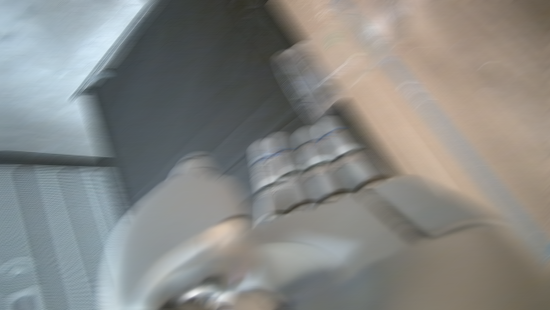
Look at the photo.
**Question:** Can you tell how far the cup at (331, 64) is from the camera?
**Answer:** 20.3 cm

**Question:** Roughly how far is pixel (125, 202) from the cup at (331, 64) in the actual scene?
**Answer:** 85.5 cm

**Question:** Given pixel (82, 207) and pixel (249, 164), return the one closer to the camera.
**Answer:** Pixel (249, 164)

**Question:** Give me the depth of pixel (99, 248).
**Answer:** 121.3 cm

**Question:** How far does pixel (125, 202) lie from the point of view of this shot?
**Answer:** 73.6 cm

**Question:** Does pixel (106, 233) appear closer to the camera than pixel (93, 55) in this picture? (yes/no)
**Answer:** No

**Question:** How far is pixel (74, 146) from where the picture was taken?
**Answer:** 128.2 cm

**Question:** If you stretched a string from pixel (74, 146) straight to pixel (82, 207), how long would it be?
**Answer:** 37.4 cm

